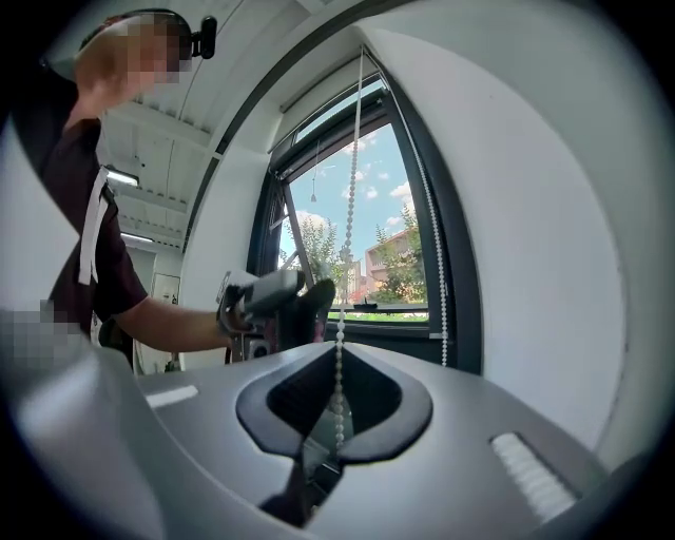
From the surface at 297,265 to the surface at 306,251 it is 9.0 centimetres.
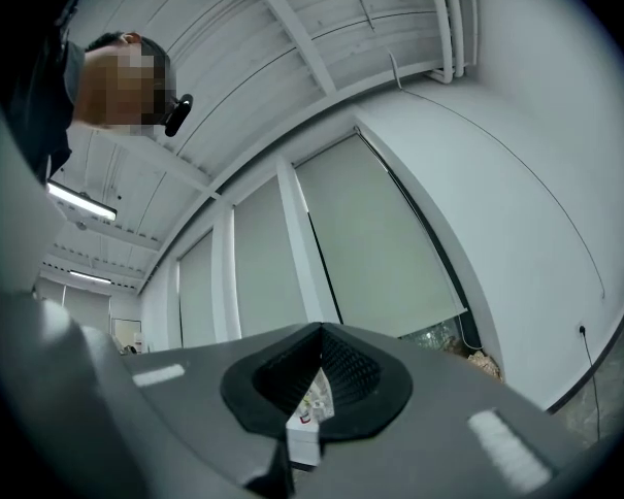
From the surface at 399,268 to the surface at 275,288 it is 85.2 centimetres.
